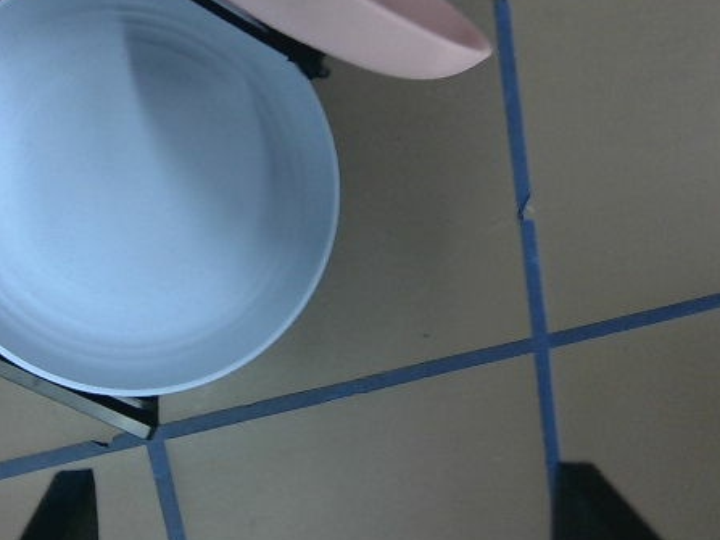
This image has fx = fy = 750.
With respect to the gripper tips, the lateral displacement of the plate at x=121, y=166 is 3 inches to the left.
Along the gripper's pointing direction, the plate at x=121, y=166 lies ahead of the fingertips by 9 inches.
